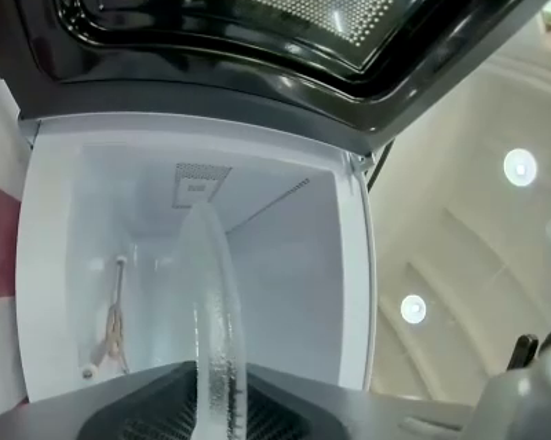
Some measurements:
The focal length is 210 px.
Question: Where along the depth axis is the point at (x=55, y=95), counting from the camera? In mm, please.
Answer: 61 mm

Question: The point at (x=305, y=235) — depth? In mm, please.
Answer: 193 mm

Question: What distance separates the point at (x=172, y=156) from the camera? In mm, please.
Answer: 118 mm

Question: From this vantage point, how far off is the point at (x=36, y=150)? In mm, please.
Answer: 67 mm

Question: I'm wondering how far the point at (x=124, y=303) is from the point at (x=55, y=95). In mm, please.
Answer: 247 mm

